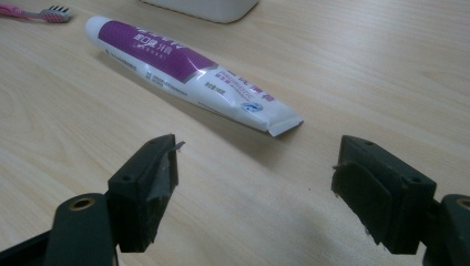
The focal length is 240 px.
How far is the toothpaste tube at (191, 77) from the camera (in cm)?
16.3
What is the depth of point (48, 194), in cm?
14.9
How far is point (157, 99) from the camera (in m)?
0.186
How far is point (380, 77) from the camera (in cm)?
17.9
